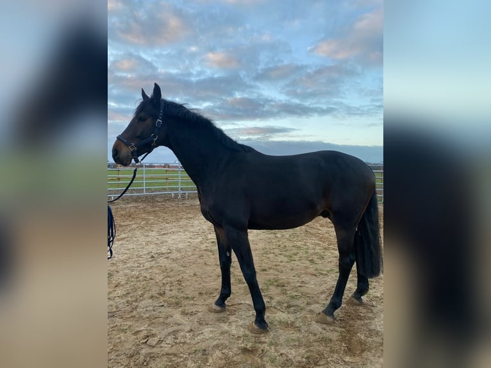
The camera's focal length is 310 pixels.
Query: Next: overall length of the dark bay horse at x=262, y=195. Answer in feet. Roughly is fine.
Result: 9
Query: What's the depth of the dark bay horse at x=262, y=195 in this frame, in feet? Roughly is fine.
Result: 10
